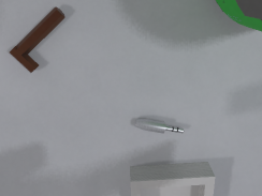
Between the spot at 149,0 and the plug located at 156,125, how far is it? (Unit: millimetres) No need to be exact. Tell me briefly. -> My estimate is 79 mm.
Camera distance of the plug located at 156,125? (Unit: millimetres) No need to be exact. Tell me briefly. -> Maybe 178 mm.
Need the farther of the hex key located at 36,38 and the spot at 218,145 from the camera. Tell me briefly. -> The spot at 218,145 sits farther back.
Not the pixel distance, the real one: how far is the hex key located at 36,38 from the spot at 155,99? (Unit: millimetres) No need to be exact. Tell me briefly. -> Straight line: 82 mm.
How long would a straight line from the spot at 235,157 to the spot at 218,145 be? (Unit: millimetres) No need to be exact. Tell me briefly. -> About 19 mm.
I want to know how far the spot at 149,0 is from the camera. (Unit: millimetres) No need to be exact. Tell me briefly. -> Approximately 156 mm.
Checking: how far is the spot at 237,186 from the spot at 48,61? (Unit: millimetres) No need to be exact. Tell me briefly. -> 173 mm or so.
